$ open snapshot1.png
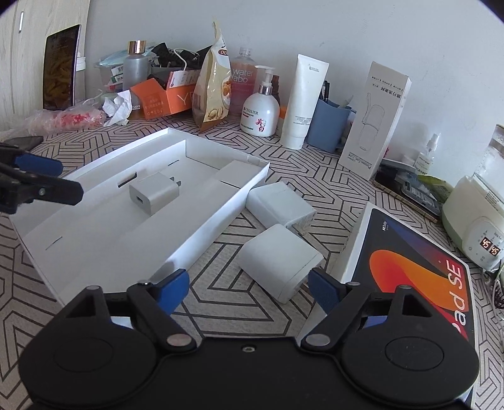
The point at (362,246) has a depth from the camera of 19 cm.
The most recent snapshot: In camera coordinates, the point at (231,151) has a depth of 29 cm.
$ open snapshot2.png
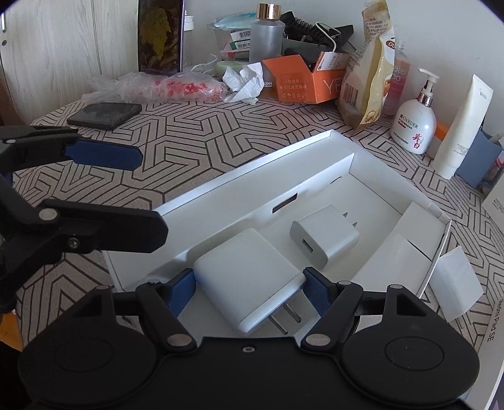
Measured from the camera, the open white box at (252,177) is 19 cm away.
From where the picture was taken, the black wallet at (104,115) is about 32 cm away.
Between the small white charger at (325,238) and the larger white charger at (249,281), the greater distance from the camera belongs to the small white charger.
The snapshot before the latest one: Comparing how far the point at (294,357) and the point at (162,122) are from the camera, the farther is the point at (162,122).
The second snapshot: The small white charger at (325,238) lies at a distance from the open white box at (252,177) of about 8 cm.
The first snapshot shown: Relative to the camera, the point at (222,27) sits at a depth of 45 cm.
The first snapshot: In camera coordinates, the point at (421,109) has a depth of 36 cm.
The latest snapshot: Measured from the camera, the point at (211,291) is 13 cm away.
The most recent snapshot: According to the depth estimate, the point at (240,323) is 11 cm from the camera.
